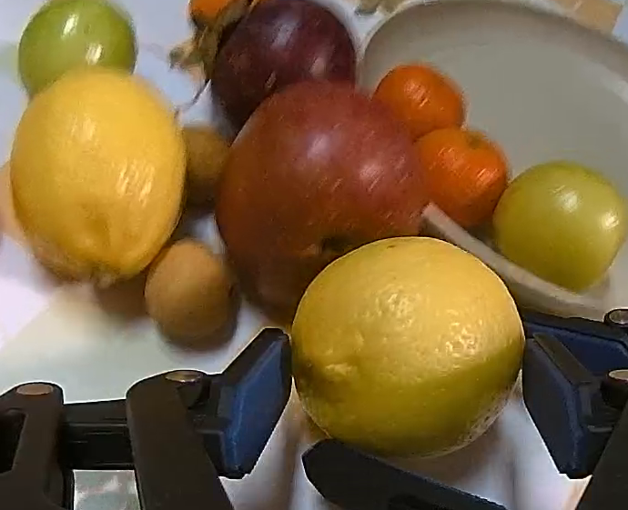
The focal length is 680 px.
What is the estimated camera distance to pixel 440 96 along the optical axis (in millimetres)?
253

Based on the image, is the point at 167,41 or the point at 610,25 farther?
the point at 610,25

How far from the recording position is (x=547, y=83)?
321 mm

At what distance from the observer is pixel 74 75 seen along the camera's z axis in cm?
18.9

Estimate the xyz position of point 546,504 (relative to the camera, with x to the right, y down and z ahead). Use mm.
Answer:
(68, 78, 190)

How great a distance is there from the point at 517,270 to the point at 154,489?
6.38 inches

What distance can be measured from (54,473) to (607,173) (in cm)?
27.4

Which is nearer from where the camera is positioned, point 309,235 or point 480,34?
point 309,235

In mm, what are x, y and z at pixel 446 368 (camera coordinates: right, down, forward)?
(27, 24, 138)

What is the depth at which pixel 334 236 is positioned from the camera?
7.32 inches

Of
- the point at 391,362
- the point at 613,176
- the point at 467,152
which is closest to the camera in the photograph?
the point at 391,362

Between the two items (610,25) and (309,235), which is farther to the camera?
(610,25)

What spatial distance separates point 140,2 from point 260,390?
0.25m

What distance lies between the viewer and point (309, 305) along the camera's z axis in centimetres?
15.4

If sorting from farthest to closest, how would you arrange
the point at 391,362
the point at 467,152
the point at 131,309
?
the point at 467,152, the point at 131,309, the point at 391,362

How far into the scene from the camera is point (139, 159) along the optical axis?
182mm

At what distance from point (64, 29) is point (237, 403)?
6.66 inches

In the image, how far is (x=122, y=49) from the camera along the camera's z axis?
0.23m

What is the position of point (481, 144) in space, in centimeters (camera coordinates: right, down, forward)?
(5.9, -3.9, 23.3)

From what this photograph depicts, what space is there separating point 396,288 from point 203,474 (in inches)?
2.93

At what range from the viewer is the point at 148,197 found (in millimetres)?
184

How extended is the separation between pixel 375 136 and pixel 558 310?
86 millimetres

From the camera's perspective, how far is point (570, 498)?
19.2cm
